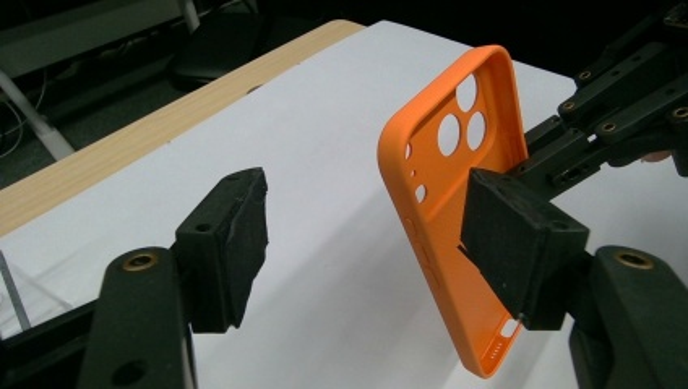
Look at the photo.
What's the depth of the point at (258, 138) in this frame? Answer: 38.2 centimeters
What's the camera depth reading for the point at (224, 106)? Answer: 46.1 centimeters
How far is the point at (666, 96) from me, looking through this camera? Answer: 13.7 centimeters
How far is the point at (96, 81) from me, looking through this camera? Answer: 165.8 centimeters
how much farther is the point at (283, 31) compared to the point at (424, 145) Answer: 76.5 centimeters
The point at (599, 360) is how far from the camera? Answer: 6.1 centimeters
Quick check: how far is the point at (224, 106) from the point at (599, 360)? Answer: 47.0 centimeters
